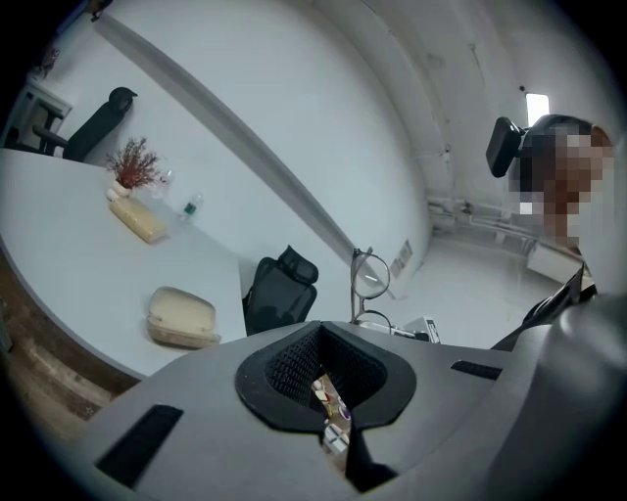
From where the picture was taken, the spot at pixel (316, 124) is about 37 inches away.
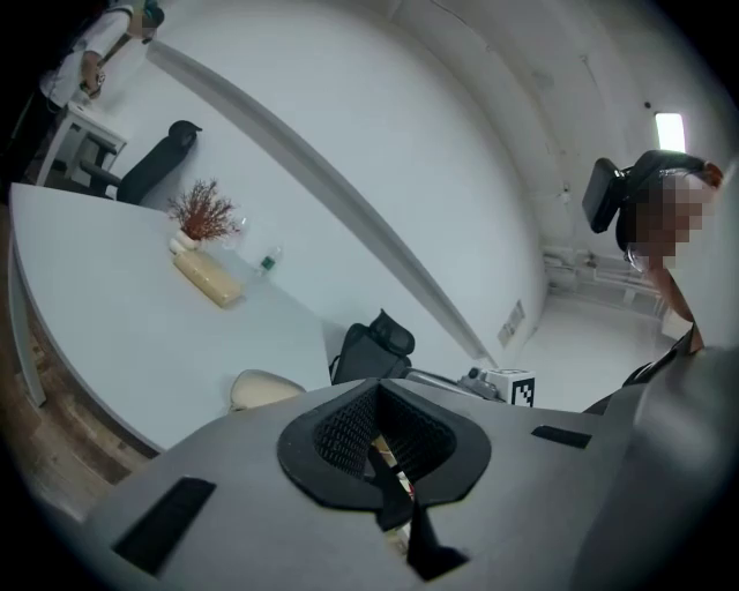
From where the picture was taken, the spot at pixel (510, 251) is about 58 inches away.
